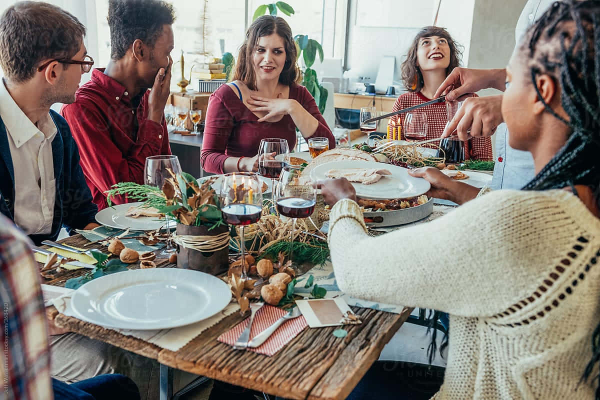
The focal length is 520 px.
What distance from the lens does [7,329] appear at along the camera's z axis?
471 mm

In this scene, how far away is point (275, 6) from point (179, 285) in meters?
3.76

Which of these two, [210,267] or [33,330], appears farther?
[210,267]

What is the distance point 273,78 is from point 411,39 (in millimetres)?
3936

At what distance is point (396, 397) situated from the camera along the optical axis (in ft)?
4.15

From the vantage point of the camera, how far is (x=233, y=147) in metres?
2.67

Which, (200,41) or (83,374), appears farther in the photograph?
(200,41)

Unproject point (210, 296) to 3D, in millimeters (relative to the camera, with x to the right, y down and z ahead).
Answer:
(-177, 191, 1021)

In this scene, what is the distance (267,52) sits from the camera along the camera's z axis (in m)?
2.63

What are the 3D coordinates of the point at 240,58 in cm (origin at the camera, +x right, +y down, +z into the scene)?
(-31, -73, 269)

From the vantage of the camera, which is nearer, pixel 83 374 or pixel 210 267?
pixel 210 267

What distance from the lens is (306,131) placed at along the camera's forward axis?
2646 millimetres

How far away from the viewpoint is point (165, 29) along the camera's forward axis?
2.33 m

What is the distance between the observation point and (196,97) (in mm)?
3945

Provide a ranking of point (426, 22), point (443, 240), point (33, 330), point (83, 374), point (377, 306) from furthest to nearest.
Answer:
1. point (426, 22)
2. point (83, 374)
3. point (377, 306)
4. point (443, 240)
5. point (33, 330)

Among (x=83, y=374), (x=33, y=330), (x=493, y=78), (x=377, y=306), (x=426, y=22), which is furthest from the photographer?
(x=426, y=22)

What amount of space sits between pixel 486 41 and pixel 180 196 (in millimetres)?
3956

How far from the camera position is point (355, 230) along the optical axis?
3.30 ft

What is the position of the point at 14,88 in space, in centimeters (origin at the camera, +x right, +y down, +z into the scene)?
(-87, -34, 159)

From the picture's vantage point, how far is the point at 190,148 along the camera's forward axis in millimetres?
3596

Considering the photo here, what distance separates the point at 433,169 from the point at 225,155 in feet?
4.15

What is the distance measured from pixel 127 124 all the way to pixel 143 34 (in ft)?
1.30

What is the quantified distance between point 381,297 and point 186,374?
110 cm
